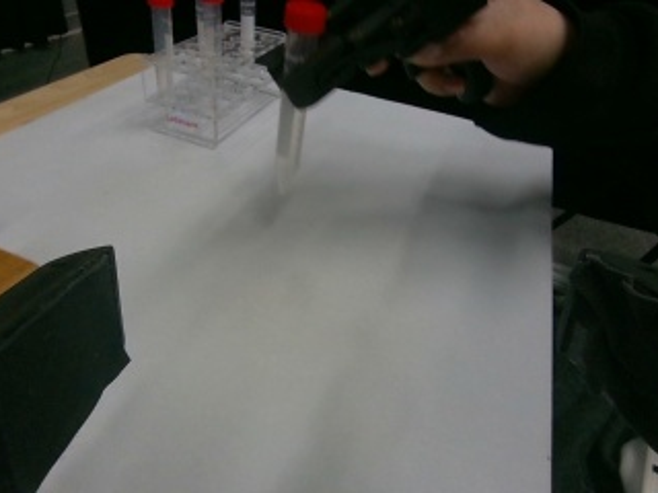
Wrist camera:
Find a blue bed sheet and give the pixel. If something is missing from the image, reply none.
none
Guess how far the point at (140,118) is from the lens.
About 18.3 inches.
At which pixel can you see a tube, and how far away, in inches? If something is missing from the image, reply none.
(293,114), 10.5 inches
